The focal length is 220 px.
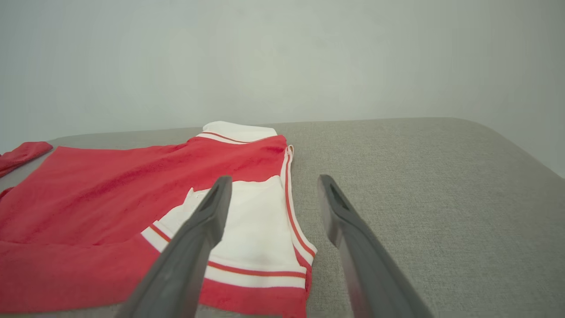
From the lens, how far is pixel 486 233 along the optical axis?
19.0cm

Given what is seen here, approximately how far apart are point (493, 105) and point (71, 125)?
1186 millimetres

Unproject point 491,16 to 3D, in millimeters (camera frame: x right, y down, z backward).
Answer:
(420, -286, -407)

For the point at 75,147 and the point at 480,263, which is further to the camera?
the point at 75,147

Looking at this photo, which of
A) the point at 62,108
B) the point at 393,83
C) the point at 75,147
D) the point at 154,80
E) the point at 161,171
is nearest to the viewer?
the point at 161,171

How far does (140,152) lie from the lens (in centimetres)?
34.5

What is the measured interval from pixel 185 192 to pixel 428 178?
288 mm

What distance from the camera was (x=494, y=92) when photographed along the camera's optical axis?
481 millimetres

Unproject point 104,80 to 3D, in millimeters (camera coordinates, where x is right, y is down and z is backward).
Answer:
(-482, -213, -571)

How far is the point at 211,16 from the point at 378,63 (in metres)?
0.385

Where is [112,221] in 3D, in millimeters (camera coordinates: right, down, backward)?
(-182, 67, -228)

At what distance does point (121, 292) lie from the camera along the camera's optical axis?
0.169 metres

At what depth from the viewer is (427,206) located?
219 millimetres

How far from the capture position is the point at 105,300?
16.9 centimetres

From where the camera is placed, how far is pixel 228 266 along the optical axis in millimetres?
174

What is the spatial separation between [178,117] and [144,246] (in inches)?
19.17

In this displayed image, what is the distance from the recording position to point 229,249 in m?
0.185

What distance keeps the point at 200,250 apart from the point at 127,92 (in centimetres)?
68.4

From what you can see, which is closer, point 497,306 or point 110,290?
point 497,306

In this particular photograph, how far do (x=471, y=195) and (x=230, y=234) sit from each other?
0.255 metres

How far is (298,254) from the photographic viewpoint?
0.592 feet

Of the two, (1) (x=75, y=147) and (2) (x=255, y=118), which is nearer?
(1) (x=75, y=147)

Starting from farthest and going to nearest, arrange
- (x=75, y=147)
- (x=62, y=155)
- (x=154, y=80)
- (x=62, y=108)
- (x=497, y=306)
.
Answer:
1. (x=62, y=108)
2. (x=154, y=80)
3. (x=75, y=147)
4. (x=62, y=155)
5. (x=497, y=306)
